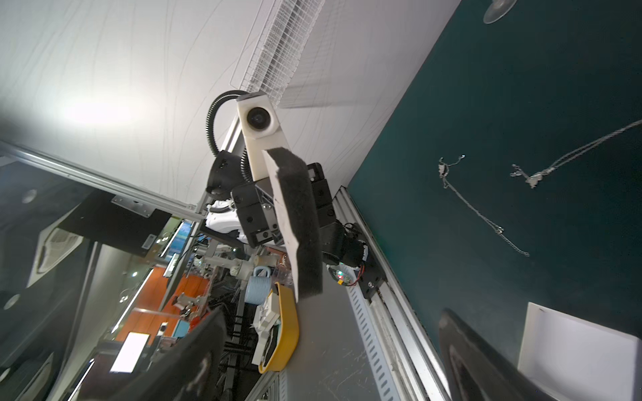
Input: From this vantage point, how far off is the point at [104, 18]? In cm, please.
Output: 50.4 cm
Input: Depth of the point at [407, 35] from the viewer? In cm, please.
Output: 63.9 cm
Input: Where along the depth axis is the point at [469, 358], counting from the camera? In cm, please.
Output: 7.7 cm
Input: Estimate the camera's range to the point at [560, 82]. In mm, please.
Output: 325 mm
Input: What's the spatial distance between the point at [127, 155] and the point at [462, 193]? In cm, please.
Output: 82.5 cm
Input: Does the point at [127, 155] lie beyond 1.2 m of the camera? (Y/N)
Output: N
